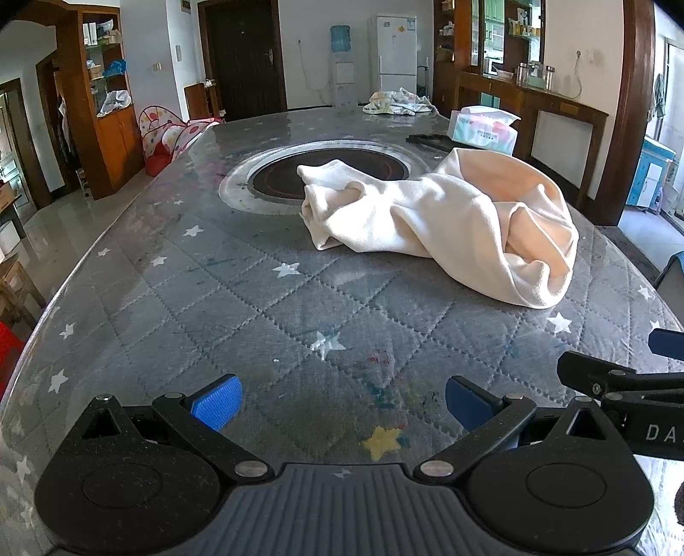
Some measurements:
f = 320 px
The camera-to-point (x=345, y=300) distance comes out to 0.24 m.
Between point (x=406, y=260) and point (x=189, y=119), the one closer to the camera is point (x=406, y=260).
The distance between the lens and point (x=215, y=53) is 3.01 m.
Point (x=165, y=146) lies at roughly 2.51 m from the camera.
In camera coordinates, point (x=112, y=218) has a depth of 1.99 m.
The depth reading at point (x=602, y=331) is 0.20 m.
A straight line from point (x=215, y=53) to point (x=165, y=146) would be 1.84 m long.
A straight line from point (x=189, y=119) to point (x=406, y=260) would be 3.84 m long.
